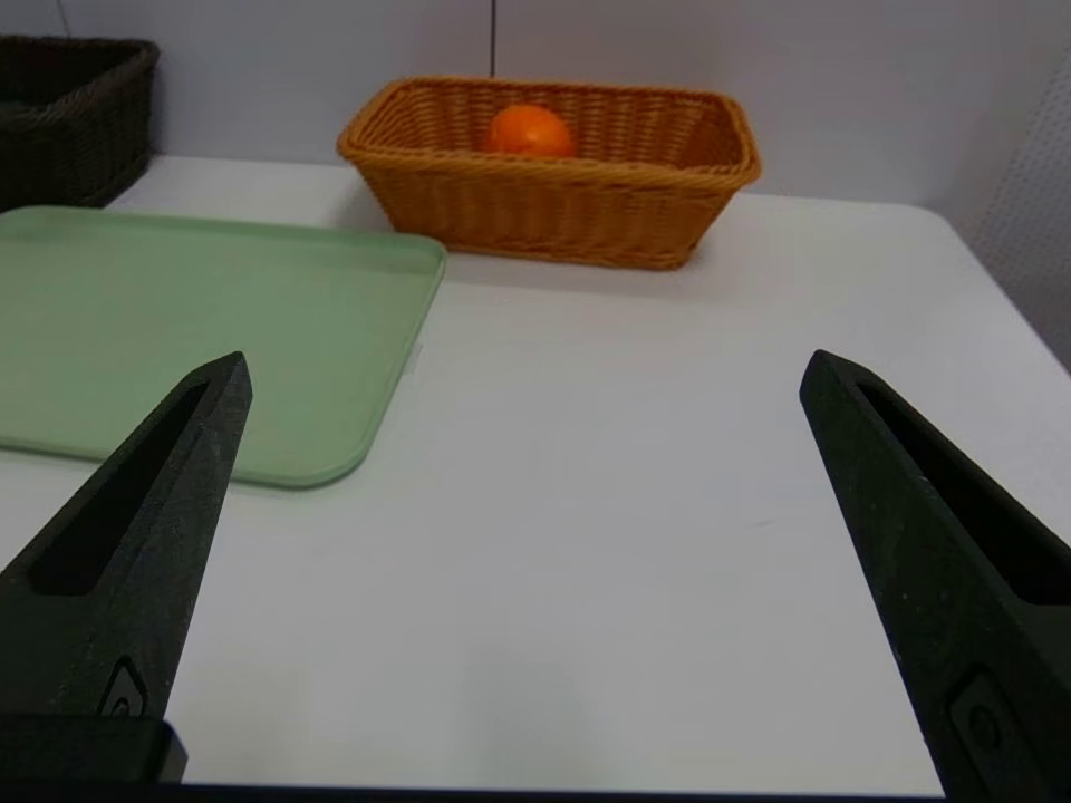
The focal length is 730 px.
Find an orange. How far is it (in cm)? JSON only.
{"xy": [527, 126], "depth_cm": 54.9}
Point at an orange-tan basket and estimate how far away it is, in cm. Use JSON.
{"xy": [611, 207], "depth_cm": 49.4}
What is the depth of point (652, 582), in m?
0.318
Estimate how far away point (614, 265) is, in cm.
54.2
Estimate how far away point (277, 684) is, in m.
0.281
